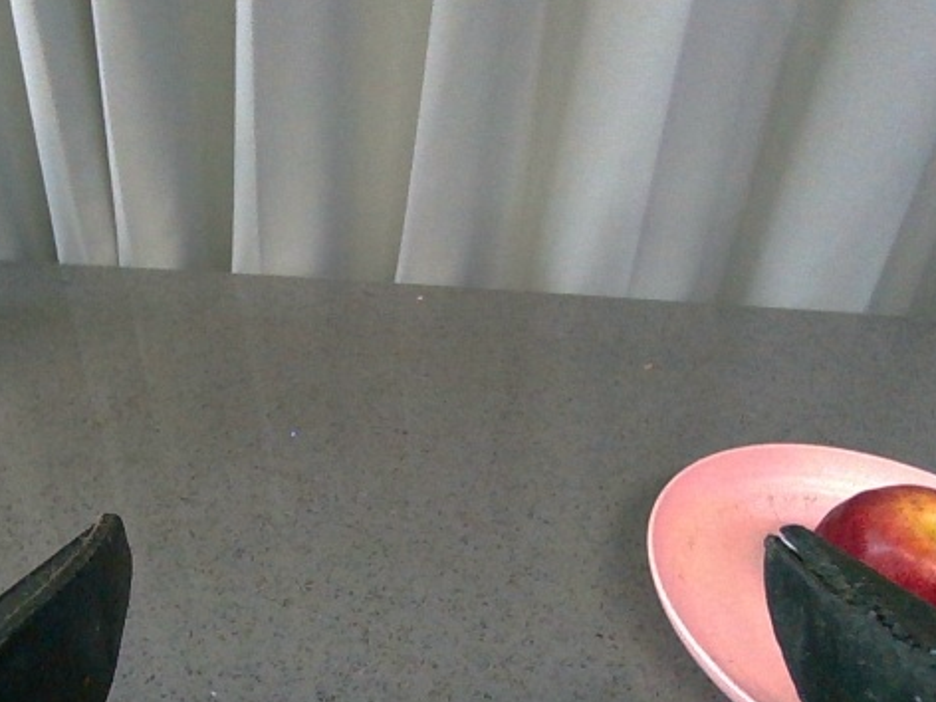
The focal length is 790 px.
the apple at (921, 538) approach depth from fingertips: 185 mm
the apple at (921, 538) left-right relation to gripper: right
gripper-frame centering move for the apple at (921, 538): right 234 mm; down 161 mm
